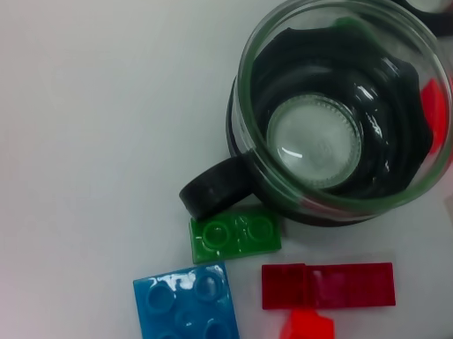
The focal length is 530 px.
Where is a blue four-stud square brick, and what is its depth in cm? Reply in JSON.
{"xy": [187, 316], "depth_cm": 18.4}
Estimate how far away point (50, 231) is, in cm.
18.5
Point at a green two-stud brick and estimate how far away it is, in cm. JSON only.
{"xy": [236, 234], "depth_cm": 19.4}
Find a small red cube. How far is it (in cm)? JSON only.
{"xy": [305, 336], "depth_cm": 18.6}
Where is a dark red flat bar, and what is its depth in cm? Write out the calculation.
Location: (327, 285)
Endpoints: (261, 287), (394, 285)
Apparent span = sqrt((394 - 261)^2 + (287 - 285)^2) = 133 px
True span: about 4.9 cm
Distance = focal length * true span / apparent span = 530 * 4.9 / 133 = 19.5 cm
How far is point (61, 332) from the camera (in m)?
0.178
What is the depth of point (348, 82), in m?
0.212
